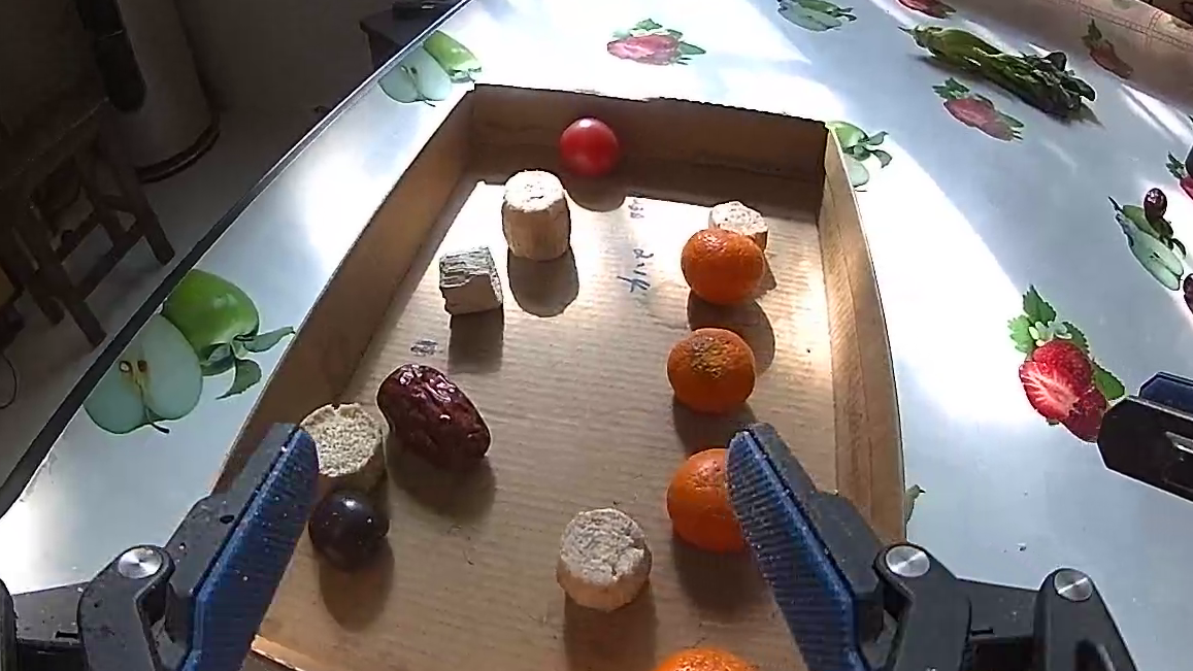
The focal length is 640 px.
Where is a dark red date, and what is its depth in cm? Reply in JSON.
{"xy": [426, 409], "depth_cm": 20.7}
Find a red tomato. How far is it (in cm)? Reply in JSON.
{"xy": [587, 143], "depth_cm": 32.2}
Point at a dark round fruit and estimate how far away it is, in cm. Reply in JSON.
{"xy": [346, 526], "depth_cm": 18.4}
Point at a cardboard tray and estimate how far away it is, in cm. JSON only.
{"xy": [455, 632], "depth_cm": 17.2}
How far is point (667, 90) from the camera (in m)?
0.409
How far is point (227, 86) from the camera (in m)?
1.913
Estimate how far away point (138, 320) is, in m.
0.251
